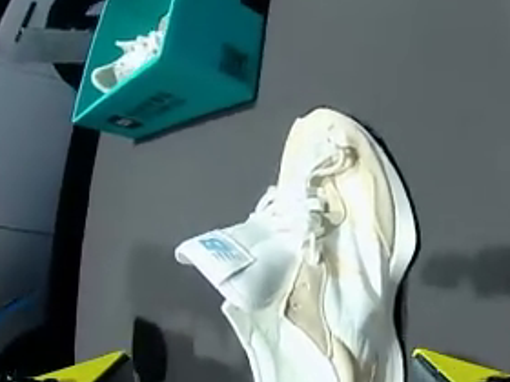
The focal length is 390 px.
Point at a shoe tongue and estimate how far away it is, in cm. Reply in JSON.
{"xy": [246, 261], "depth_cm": 23.1}
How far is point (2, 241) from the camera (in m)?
2.012
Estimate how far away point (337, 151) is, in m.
0.291
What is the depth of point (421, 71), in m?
0.307
